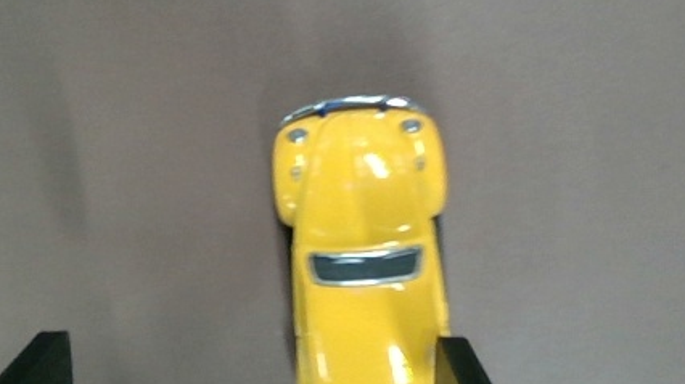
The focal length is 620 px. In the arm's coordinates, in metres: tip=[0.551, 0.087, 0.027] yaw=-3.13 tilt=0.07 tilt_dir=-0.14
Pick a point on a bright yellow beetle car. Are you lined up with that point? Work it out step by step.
Bright yellow beetle car: at (357, 159)
Going straight down, the gripper lands at: (270, 307)
Offset right in the image ≈ 0.026 m
Offset up in the image ≈ 0.051 m
Image right, in the arm's axes = (cos(yaw), sin(yaw)) = (cos(-3.13), sin(-3.13)) = (-1.000, -0.012)
Image up, in the arm's axes = (-sin(yaw), cos(yaw)) = (0.012, -1.000)
Move = offset right * image right + offset up * image up = 0.026 * (-1.000, -0.012) + 0.051 * (0.012, -1.000) = (-0.025, -0.051) m
New position = tip + move = (0.551, 0.087) + (-0.025, -0.051) = (0.526, 0.036) m
Distance to move = sqrt((-0.025)^2 + (-0.051)^2) = 0.057 m
Lined up (within 0.02 m)? 0.057 >= 0.02, so no
